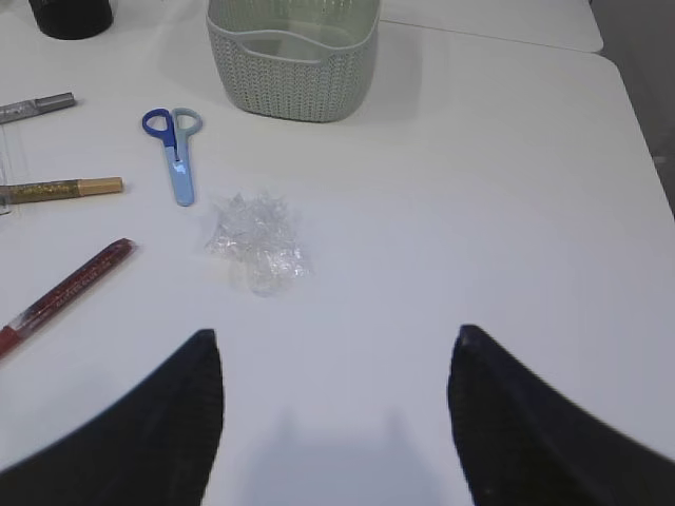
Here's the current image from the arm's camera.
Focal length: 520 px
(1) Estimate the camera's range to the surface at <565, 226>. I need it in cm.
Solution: 46.7 cm
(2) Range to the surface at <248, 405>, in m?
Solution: 0.340 m
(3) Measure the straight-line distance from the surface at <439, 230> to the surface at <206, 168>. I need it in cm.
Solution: 21.7 cm
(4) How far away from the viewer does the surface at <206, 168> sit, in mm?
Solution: 471 mm
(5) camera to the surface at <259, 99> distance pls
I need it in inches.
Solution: 19.6 in
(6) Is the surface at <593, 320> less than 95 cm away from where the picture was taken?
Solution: yes
